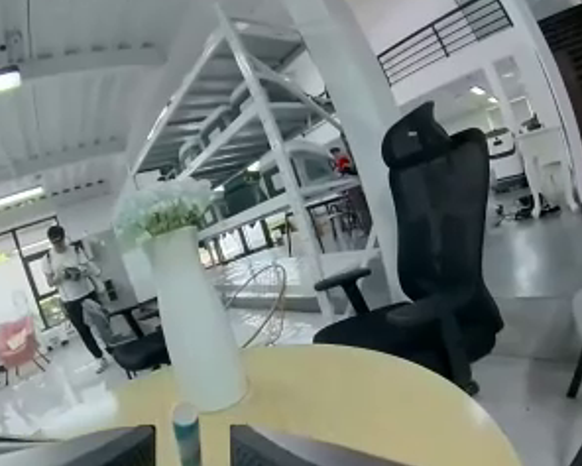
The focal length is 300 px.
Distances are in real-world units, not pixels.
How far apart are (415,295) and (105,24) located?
2827mm

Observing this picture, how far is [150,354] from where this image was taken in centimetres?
149.1

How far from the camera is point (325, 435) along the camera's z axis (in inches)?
10.47

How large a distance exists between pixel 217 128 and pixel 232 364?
166.4 centimetres

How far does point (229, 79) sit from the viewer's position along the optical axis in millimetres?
1763

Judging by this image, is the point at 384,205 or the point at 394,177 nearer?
the point at 394,177

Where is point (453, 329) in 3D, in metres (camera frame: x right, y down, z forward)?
(0.432, 0.230, 0.757)

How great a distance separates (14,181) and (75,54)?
8.403 feet

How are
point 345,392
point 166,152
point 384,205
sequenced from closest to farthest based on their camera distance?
1. point 345,392
2. point 384,205
3. point 166,152

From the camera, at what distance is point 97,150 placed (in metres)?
3.601

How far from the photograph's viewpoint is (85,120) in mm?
2996

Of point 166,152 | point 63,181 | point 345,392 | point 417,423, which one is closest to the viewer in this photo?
point 417,423

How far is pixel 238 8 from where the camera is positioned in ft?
7.936

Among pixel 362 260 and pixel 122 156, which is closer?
pixel 362 260

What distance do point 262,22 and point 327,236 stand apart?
444.5 centimetres

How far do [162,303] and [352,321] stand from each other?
1008 mm

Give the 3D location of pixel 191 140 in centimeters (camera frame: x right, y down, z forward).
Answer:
(-64.7, -65.6, 195.6)

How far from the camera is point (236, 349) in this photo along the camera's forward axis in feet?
1.199

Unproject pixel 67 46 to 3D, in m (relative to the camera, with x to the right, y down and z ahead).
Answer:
(-1.681, -1.678, 1.850)

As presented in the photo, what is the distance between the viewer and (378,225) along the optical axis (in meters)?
1.575

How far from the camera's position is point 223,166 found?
2.060 meters

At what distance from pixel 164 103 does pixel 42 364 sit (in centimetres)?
427.4

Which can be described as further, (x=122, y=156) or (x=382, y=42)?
(x=382, y=42)
